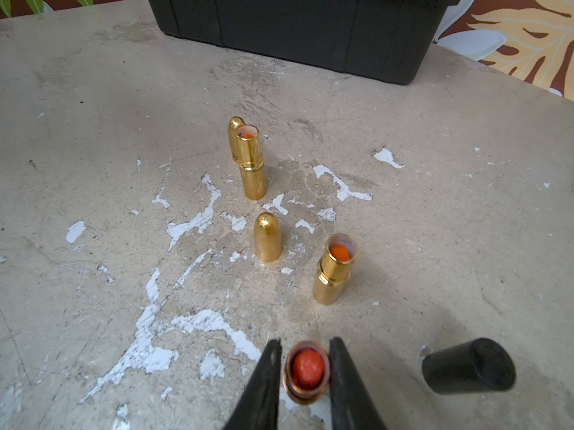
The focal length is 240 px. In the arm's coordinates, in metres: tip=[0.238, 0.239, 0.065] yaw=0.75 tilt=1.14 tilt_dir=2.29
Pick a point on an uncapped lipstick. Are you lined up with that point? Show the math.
Uncapped lipstick: at (306, 368)
Spot straight below the gripper: (304, 352)
Gap right in the picture ≈ 0.000 m
Gap up in the picture ≈ -0.007 m
Picture right, in the arm's axes = (cos(yaw), sin(yaw)) = (cos(0.75), sin(0.75)) = (0.732, 0.682)
Picture up, in the arm's axes = (-sin(yaw), cos(yaw)) = (-0.682, 0.732)
Move = gap right × picture right + gap up × picture up = 0.000 × (0.732, 0.682) + (-0.007) × (-0.682, 0.732) = (0.005, -0.005) m
New position = tip + move = (0.238, 0.239) + (0.005, -0.005) = (0.243, 0.234) m
Distance to move = √(0.005² + (-0.005)²) = 0.007 m
Lined up (within 0.02 m)? 0.007 < 0.02, so yes
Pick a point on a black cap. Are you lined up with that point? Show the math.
Black cap: at (468, 367)
Spot straight below the gripper: (304, 352)
Gap right in the picture ≈ 0.078 m
Gap up in the picture ≈ -0.001 m
Picture right, in the arm's axes = (cos(yaw), sin(yaw)) = (cos(0.75), sin(0.75)) = (0.732, 0.682)
Picture up, in the arm's axes = (-sin(yaw), cos(yaw)) = (-0.682, 0.732)
Move = gap right × picture right + gap up × picture up = 0.078 × (0.732, 0.682) + (-0.001) × (-0.682, 0.732) = (0.058, 0.052) m
New position = tip + move = (0.238, 0.239) + (0.058, 0.052) = (0.296, 0.291) m
Distance to move = √(0.058² + 0.052²) = 0.078 m
Lined up (within 0.02 m)? 0.078 ≥ 0.02, so no
